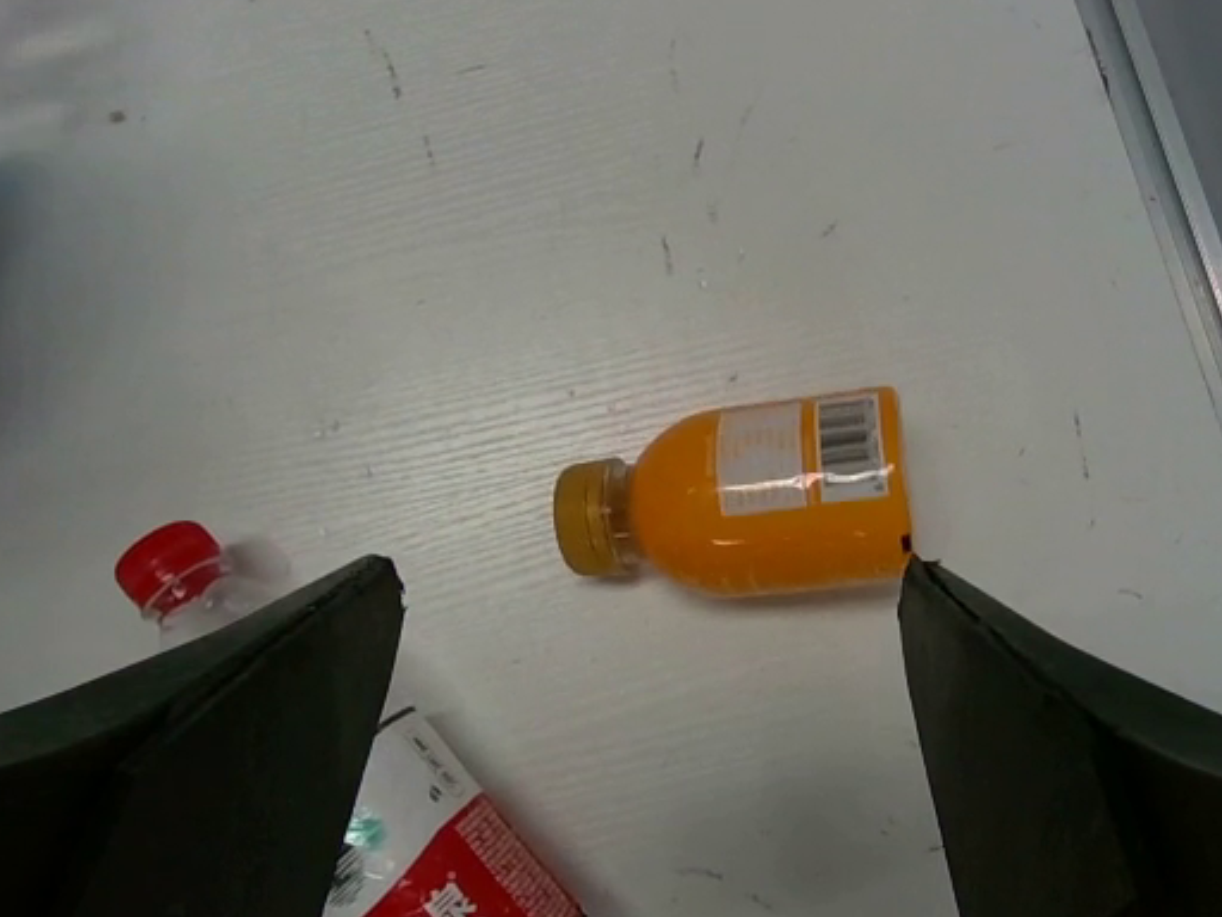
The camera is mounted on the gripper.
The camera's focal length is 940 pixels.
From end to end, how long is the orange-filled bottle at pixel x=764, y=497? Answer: 11.4cm
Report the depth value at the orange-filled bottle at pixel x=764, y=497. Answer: 28.6cm
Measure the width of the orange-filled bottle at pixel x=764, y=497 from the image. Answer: 6.0cm
